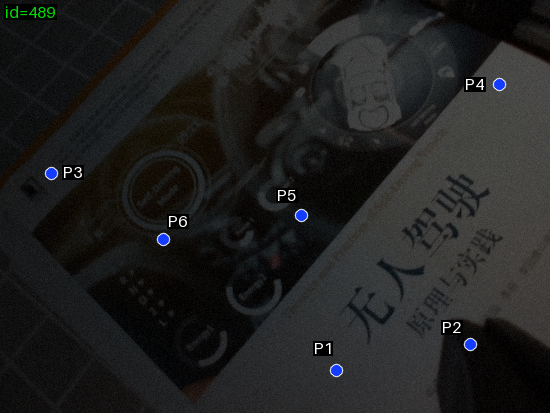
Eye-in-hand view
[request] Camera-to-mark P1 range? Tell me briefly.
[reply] Its depth is about 18.8 cm.
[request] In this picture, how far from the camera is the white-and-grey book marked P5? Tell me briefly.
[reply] Roughly 21.3 cm from the viewpoint.
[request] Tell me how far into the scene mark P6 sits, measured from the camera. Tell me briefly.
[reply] It's 22.1 cm away.
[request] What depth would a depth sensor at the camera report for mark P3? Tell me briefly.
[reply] 24.8 cm or so.
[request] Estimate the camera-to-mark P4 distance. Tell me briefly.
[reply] Estimated at 21.8 cm.
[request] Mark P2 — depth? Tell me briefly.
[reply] It's roughly 10.1 cm from the lens.
